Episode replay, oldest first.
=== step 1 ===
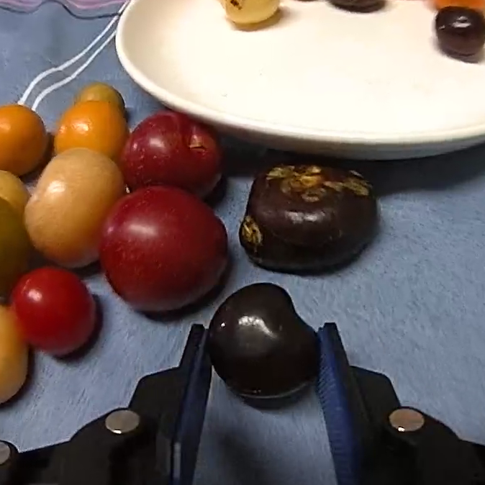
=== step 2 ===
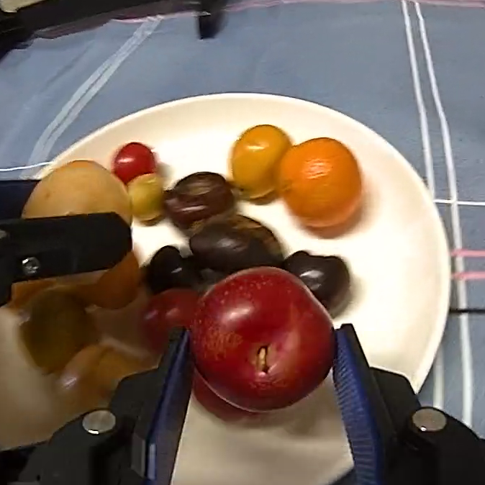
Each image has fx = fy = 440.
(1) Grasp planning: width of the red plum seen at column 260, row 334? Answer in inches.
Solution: 1.4 inches
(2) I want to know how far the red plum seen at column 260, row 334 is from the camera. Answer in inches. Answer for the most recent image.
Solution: 4.1 inches
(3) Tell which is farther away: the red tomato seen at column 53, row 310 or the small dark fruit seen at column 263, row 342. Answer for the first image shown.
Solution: the red tomato
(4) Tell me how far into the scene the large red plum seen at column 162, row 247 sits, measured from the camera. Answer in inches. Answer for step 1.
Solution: 5.0 inches
